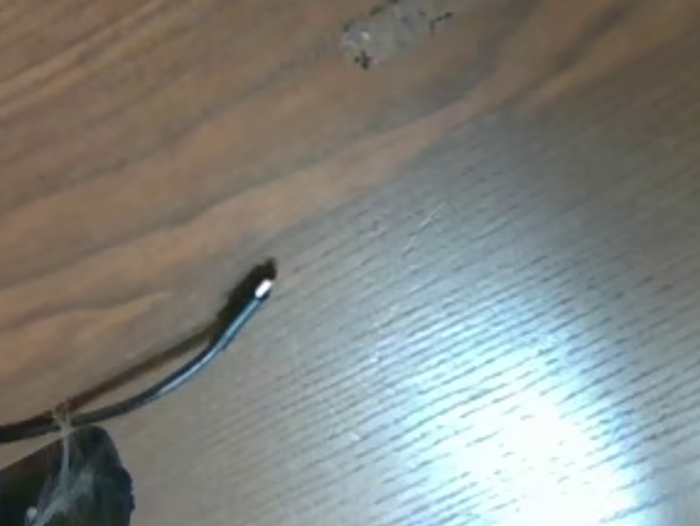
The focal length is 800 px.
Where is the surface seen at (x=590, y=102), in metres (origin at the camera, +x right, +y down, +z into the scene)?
(0.080, -0.053, 0.254)

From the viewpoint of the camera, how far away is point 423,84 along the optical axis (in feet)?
0.86

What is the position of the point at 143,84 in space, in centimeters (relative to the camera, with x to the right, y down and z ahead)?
(-6.7, -6.0, 28.0)

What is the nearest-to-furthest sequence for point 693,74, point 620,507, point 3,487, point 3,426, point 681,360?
1. point 3,487
2. point 693,74
3. point 681,360
4. point 620,507
5. point 3,426

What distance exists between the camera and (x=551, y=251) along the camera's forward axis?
27.4 cm

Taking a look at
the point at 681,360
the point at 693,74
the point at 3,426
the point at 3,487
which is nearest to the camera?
the point at 3,487

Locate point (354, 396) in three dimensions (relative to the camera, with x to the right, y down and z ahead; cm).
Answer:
(0.3, 4.9, 30.5)

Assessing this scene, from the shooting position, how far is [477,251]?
10.96 inches

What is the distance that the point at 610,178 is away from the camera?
26.1cm

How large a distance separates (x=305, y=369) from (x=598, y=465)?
117 millimetres

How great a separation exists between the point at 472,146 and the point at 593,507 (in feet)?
0.49

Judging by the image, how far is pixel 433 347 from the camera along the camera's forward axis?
0.29m

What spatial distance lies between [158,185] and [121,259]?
31 millimetres

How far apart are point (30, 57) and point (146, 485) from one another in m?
0.16

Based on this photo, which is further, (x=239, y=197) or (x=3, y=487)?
(x=239, y=197)

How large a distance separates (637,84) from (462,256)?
0.08m

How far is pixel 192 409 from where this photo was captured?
1.045 ft

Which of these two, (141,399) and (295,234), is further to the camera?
(141,399)

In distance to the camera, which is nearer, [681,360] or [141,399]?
[681,360]

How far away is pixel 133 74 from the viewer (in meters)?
0.28

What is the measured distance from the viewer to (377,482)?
0.32m

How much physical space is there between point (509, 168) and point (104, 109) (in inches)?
5.41

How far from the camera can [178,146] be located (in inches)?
11.21
